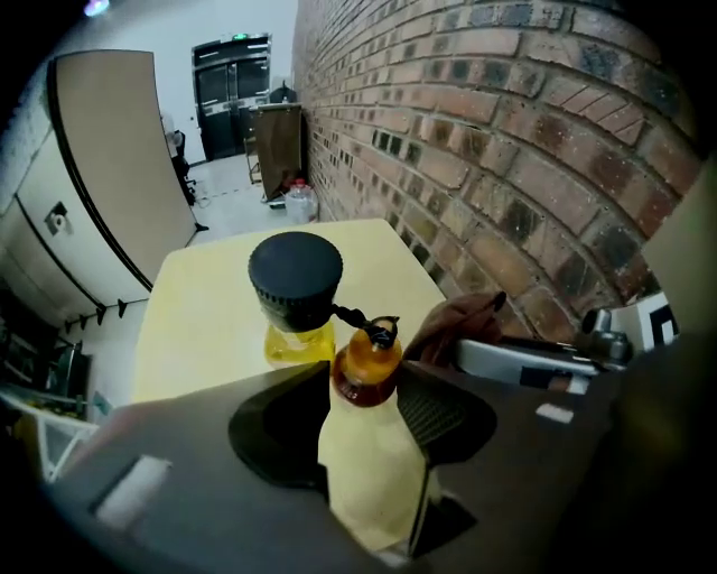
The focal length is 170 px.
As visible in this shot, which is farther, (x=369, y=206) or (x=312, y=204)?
(x=312, y=204)

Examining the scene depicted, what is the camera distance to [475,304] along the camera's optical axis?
4.62 inches

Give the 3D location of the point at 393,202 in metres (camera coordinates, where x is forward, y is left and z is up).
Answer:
(0.422, -0.088, 0.213)

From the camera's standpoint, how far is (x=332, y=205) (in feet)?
3.25

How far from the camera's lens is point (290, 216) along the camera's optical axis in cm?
135.2

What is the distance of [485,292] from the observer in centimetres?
24.1

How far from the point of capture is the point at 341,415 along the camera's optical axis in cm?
18.1

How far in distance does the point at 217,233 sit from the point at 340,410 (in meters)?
2.05

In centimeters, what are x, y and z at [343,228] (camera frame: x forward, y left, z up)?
(41.8, 4.4, 13.8)

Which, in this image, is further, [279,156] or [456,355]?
[279,156]

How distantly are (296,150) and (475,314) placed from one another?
6.161ft

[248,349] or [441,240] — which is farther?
[441,240]

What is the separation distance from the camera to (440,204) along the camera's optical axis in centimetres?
28.6

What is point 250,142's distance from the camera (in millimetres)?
1801

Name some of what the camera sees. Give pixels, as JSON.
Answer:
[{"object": "small bottle", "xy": [368, 366]}, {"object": "yellow table", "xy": [202, 314]}]

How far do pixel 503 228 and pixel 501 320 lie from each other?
14.1cm

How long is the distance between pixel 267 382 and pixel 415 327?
254mm

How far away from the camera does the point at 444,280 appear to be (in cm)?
32.4
